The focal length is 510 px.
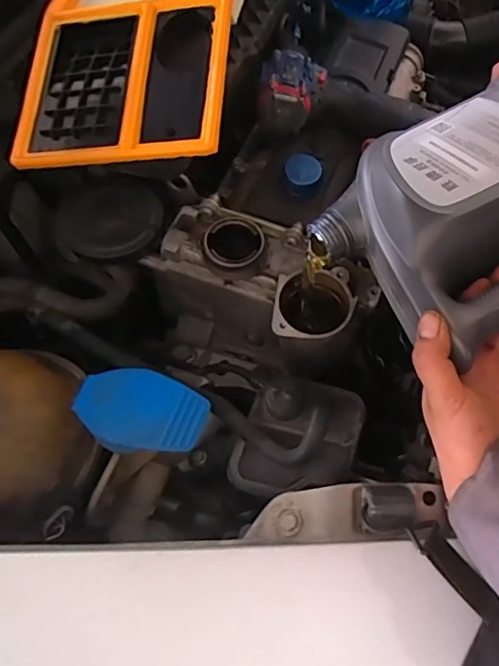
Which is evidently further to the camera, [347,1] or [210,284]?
[347,1]

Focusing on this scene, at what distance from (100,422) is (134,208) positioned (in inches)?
7.74

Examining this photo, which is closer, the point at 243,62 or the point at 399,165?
the point at 399,165

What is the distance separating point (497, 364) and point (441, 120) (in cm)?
22.0

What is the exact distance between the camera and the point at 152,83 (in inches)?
18.26

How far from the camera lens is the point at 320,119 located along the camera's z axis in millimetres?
541

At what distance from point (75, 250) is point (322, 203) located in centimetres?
23.7

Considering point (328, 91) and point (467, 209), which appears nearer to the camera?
point (467, 209)

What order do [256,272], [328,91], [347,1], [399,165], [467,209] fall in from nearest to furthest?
[467,209] → [399,165] → [256,272] → [328,91] → [347,1]

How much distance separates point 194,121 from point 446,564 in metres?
0.41

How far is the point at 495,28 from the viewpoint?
0.70m

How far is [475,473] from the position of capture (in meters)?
0.31

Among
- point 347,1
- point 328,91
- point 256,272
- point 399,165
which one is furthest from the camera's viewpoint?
point 347,1

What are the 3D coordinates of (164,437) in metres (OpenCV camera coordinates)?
(-0.053, 0.072, 0.415)

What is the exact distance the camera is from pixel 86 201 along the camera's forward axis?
1.680 feet

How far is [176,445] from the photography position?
0.41m

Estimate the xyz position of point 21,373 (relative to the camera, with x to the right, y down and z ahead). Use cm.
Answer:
(-16.1, 2.5, 45.2)

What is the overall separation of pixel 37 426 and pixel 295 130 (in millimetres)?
371

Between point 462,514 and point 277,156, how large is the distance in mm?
430

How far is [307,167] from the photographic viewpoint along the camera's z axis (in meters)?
0.52

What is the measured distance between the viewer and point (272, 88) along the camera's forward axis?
1.700 feet

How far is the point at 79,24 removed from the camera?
0.52m

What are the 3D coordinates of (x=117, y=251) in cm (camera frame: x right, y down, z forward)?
(-10.8, -7.9, 49.8)
